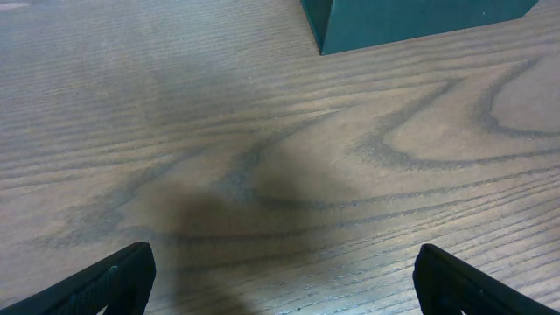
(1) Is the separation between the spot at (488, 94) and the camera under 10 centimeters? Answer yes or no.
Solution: No.
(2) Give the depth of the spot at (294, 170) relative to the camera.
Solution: Approximately 20.8 centimeters.
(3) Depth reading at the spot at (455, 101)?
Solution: 23.3 centimeters from the camera.
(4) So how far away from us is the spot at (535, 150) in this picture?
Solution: 22.0 centimeters from the camera.
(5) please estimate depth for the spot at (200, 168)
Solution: I'd estimate 20.7 centimeters.
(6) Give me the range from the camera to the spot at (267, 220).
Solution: It's 19.5 centimeters away.
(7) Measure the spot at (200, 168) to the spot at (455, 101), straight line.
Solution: Around 21.1 centimeters.
